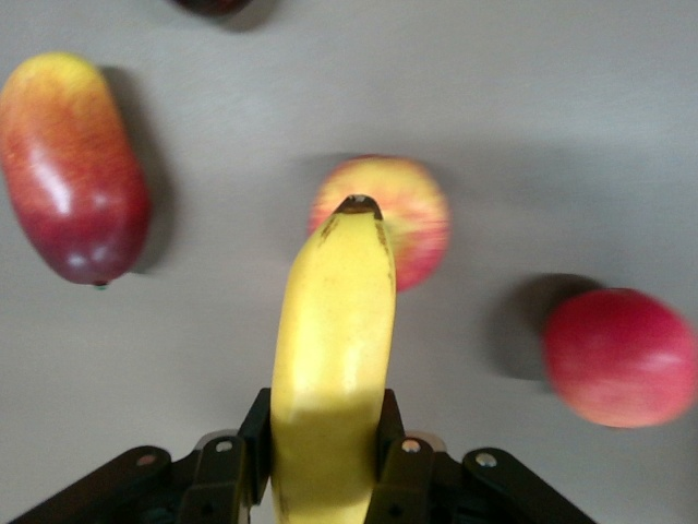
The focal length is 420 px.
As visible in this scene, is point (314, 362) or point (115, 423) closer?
point (314, 362)

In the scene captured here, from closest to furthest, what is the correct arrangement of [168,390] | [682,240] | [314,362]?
1. [314,362]
2. [682,240]
3. [168,390]

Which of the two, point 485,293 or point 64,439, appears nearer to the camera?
point 485,293

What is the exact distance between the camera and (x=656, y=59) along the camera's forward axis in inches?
8.92

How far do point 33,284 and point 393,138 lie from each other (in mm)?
254

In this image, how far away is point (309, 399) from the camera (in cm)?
12.6

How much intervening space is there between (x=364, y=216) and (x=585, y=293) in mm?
202

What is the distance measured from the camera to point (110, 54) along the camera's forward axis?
235 mm

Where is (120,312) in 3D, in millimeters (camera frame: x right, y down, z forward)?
(-156, 31, 283)

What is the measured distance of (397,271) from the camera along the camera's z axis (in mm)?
204

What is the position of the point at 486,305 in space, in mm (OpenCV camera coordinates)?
(87, 25, 273)

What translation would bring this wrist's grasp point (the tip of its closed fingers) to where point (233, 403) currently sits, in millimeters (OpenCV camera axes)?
(-74, 35, 136)

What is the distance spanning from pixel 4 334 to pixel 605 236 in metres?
0.40

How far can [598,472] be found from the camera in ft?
1.02

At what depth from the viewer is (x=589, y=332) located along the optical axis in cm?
22.3

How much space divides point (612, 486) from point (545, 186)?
235mm

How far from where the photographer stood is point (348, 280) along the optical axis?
0.12 metres

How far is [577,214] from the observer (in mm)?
253

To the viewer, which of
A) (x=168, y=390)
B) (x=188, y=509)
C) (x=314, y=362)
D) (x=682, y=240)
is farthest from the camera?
(x=168, y=390)

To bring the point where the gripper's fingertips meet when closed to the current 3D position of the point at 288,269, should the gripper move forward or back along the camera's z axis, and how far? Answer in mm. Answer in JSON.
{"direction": "forward", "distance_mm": 104}

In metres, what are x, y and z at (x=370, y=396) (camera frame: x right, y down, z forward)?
(0.005, 0.040, 0.129)

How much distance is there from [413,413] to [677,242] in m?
0.20

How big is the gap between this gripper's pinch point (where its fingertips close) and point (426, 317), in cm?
13.1

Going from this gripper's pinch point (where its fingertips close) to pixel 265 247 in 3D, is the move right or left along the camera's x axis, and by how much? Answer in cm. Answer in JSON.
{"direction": "left", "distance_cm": 4.4}

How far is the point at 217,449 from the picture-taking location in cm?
11.5

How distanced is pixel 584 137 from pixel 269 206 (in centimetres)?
18.7

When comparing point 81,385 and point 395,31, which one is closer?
point 395,31
